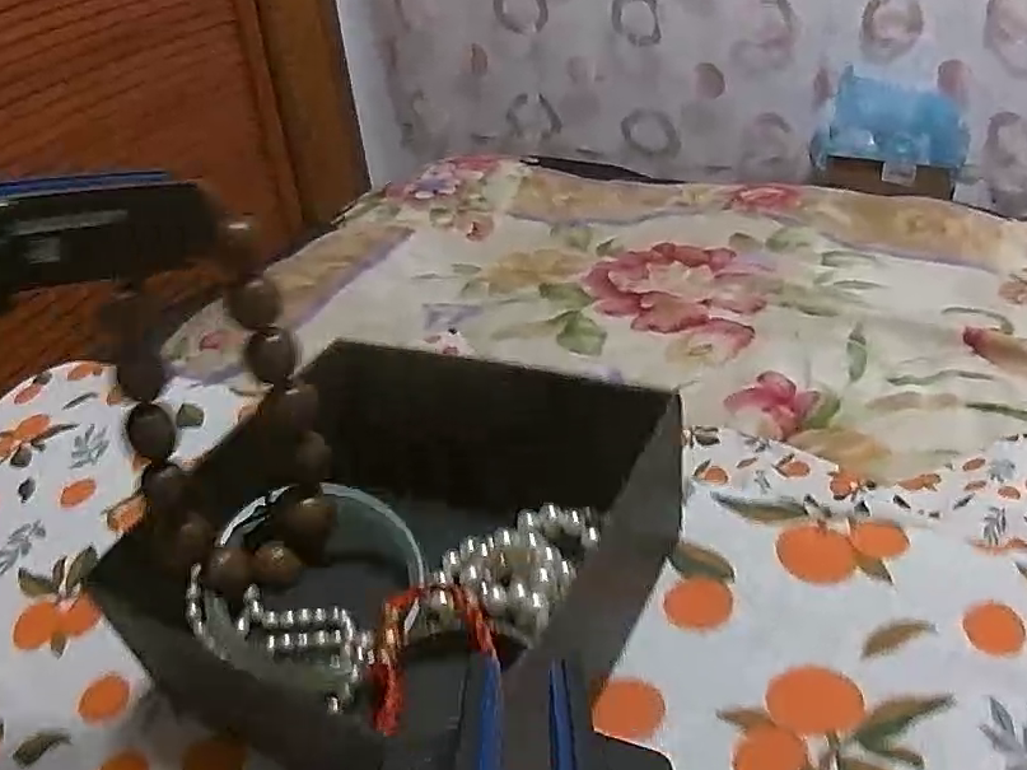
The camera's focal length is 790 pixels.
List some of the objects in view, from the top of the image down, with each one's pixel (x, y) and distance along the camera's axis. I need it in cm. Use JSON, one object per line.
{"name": "blue plastic bag", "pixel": [868, 116], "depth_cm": 159.1}
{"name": "red string bracelet", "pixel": [388, 672], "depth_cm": 22.0}

